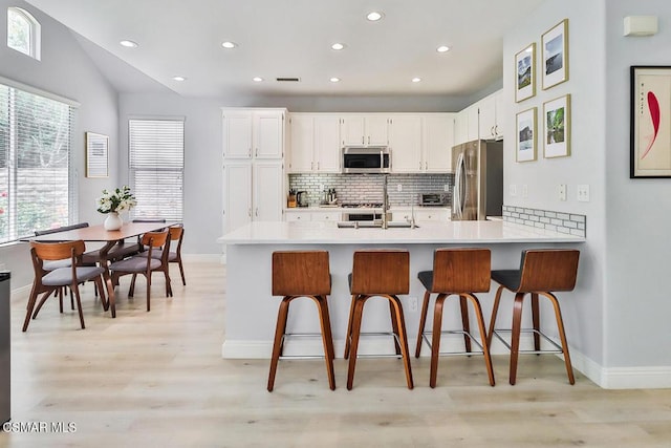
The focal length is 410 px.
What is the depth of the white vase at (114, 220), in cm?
453.1
